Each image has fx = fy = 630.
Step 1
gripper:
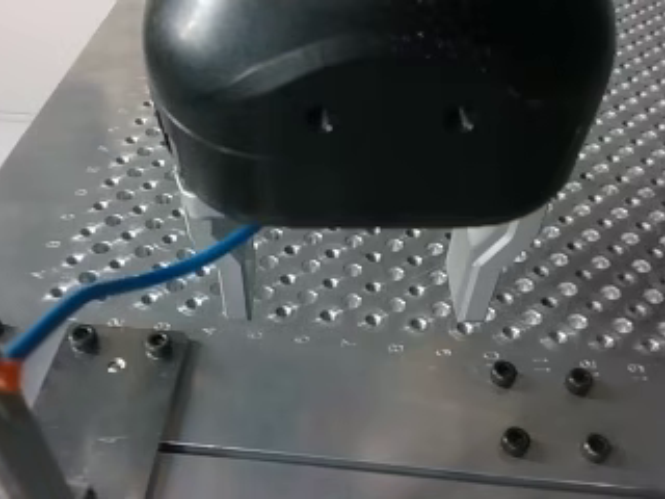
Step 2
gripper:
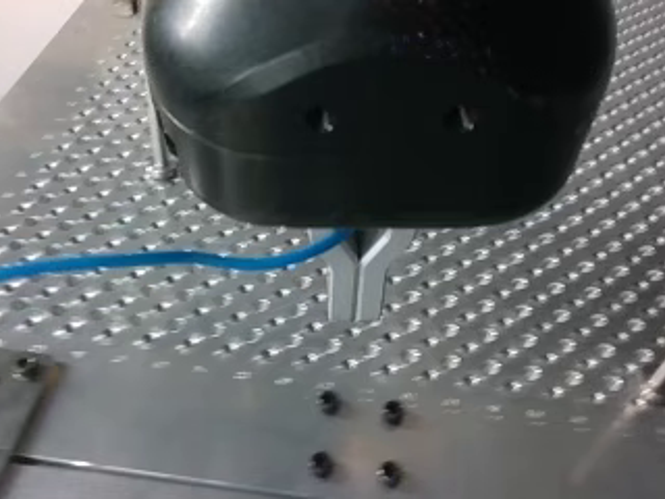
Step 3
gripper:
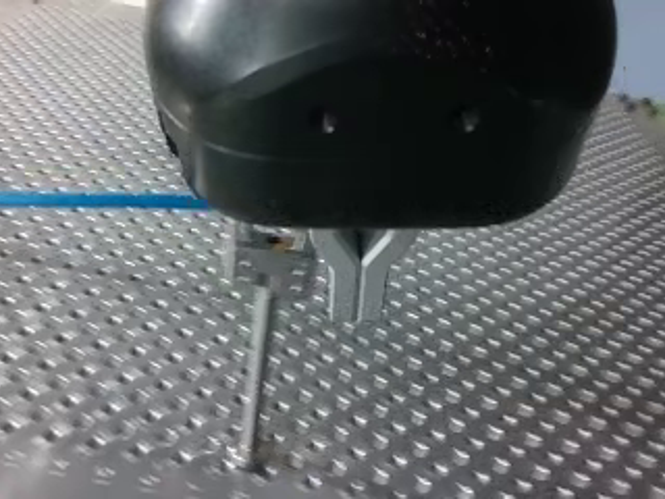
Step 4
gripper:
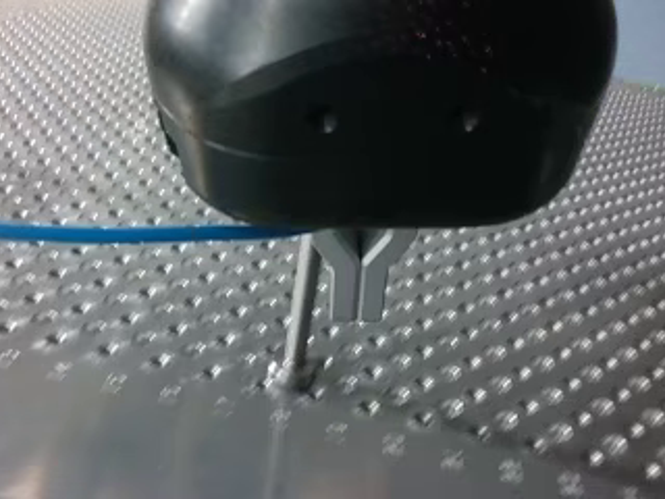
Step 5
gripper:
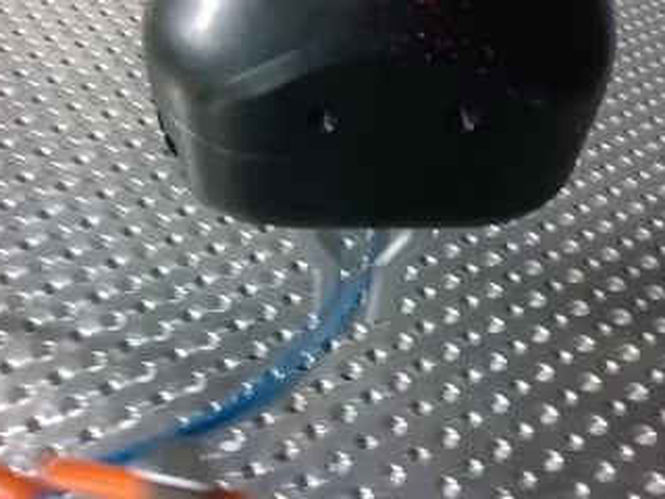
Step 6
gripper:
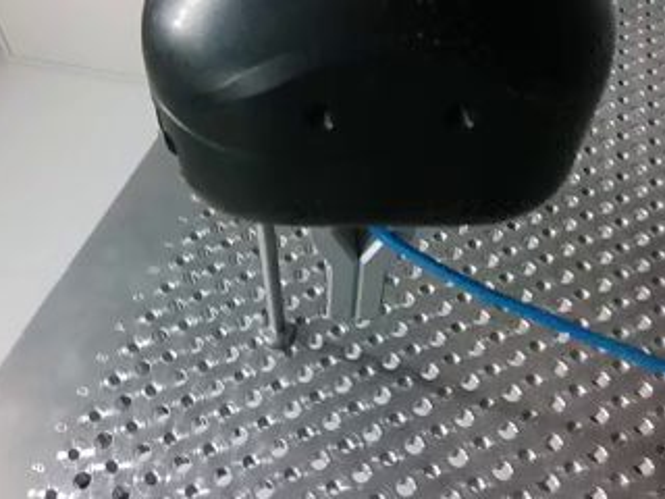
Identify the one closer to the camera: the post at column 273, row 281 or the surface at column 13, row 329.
The post at column 273, row 281.
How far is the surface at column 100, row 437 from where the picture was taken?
Approx. 29.5 centimetres.
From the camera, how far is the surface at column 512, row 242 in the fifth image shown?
Approx. 32.6 centimetres.
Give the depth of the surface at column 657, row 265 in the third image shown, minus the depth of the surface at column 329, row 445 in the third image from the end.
29.1 centimetres.
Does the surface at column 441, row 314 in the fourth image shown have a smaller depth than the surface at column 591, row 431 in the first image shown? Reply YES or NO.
NO.
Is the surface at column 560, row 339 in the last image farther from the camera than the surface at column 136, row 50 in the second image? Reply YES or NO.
NO.
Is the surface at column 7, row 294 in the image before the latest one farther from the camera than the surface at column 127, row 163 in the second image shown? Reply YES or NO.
NO.
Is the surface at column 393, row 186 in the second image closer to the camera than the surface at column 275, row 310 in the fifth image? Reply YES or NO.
YES.
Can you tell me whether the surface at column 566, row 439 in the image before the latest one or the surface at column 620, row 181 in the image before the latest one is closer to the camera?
The surface at column 566, row 439 in the image before the latest one.
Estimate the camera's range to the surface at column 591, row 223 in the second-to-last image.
Approx. 34.4 centimetres.
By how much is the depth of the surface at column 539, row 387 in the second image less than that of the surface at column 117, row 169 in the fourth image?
5.4 centimetres.
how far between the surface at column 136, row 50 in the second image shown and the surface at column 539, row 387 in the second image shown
Approx. 39.5 centimetres.
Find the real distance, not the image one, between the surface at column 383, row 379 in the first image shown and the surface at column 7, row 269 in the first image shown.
Approx. 17.7 centimetres.
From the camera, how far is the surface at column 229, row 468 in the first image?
Approx. 22.3 centimetres.
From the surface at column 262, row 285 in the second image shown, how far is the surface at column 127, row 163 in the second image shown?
Approx. 13.7 centimetres.
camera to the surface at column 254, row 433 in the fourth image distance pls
Approx. 21.1 centimetres.
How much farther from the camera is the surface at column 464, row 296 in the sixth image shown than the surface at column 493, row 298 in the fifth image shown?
5.3 centimetres.
